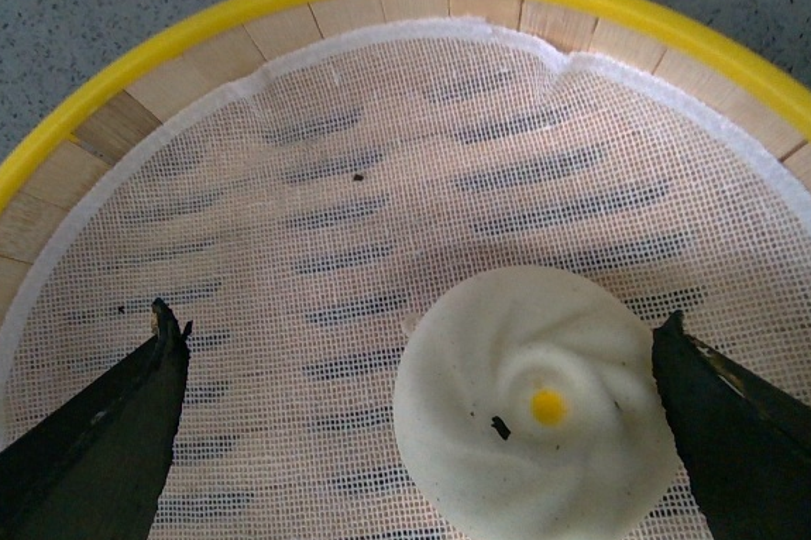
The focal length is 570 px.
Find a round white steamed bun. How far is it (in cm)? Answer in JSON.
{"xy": [528, 346], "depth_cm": 10.2}
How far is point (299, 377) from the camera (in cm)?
14.1
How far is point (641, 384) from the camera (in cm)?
9.9
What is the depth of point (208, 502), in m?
0.136
